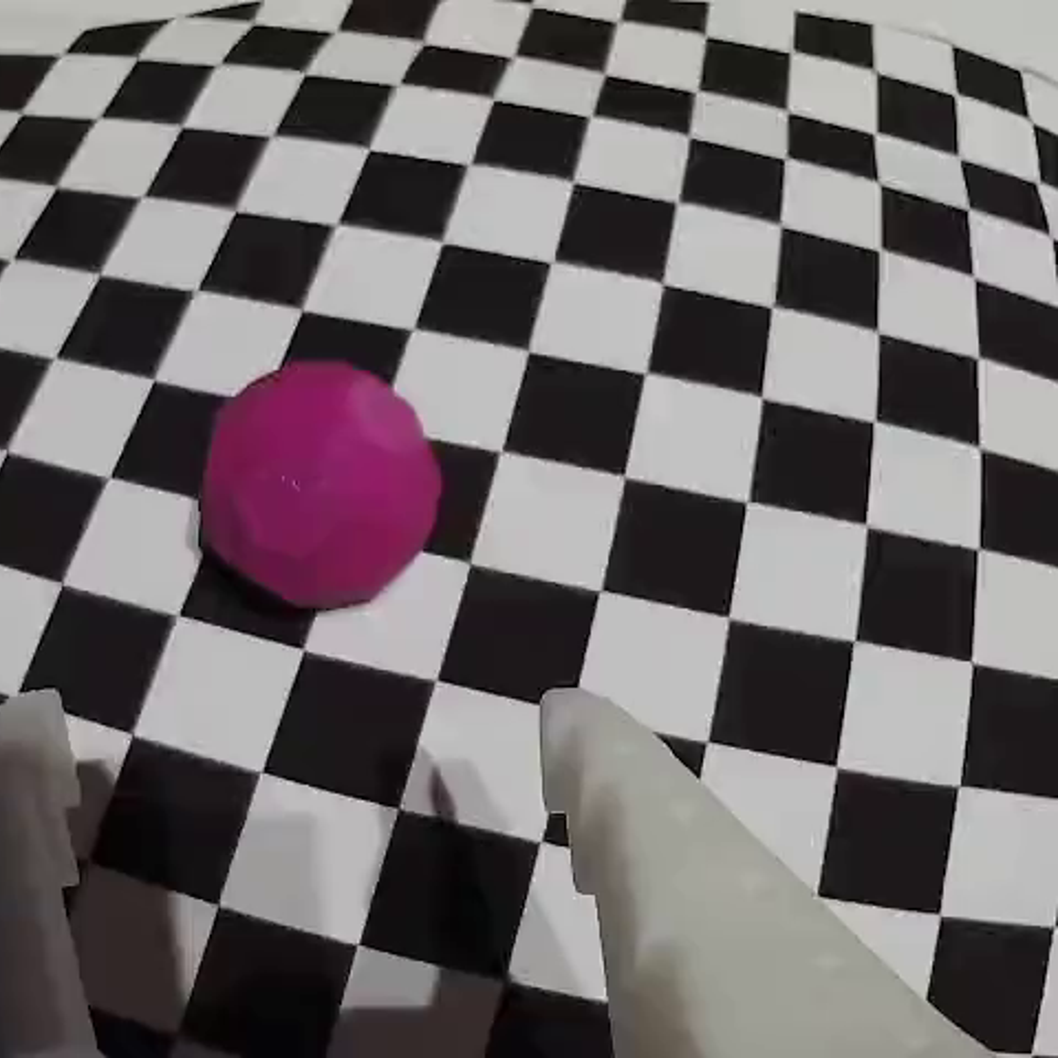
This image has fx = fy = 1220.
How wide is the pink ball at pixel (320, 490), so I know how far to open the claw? 0.032 m
